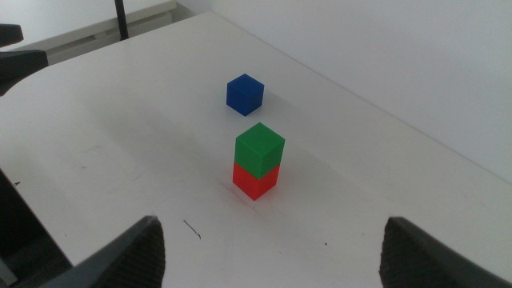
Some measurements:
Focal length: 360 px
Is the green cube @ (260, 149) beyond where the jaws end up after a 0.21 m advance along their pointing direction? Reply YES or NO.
YES
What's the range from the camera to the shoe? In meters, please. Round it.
no shoe visible
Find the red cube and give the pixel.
(255, 181)
